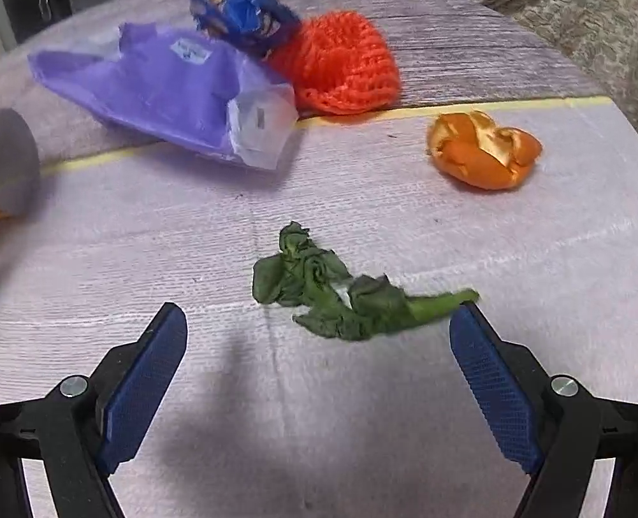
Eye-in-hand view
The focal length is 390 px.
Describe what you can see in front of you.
Some wilted green leaves with a stem lie on a pale, cloth-like surface between my two blue-padded gripper fingers. Behind them are a piece of orange peel, a red-orange netted item, a purple plastic wrapper and a shiny blue crumpled wrapper. A grey rounded object is partly visible at the left edge.
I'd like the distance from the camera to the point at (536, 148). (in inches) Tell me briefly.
Maybe 7.2in.
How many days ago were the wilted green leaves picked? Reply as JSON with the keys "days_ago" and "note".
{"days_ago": null, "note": "The photo can't show when the leaves were picked."}
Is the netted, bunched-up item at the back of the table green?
No, it's bright red-orange.
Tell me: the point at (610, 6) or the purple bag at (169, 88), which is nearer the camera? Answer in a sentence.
The purple bag sits closer.
